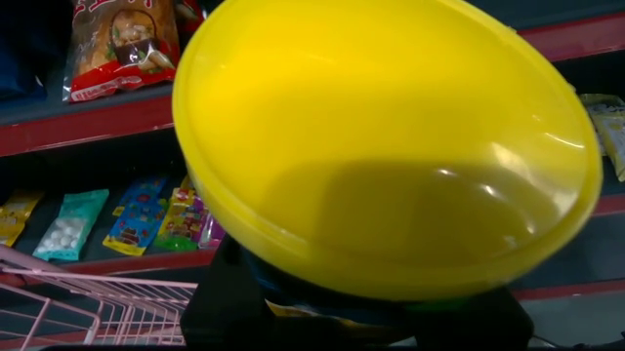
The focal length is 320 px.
Q: Let me know whether the spot at pixel 564,292 is farther from the camera than 48 cm. Return JSON.
A: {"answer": true}
Q: Of the spot at pixel 42,118 and the spot at pixel 93,199, which is a longer way from the camera? Return JSON.
A: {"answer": "spot at pixel 93,199"}
Q: Depth to the spot at pixel 23,214, please. Report lengths in centimetres. A rough figure will do. Return JSON.
A: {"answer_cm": 91}
Q: Work out how far the spot at pixel 573,322 is from the spot at pixel 93,199. Report lengths in centimetres. A rough figure will do. Return JSON.
A: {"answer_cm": 142}
Q: i need the depth for the spot at pixel 573,322
Report lengths in centimetres. A rough figure will do. Return JSON.
A: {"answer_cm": 95}
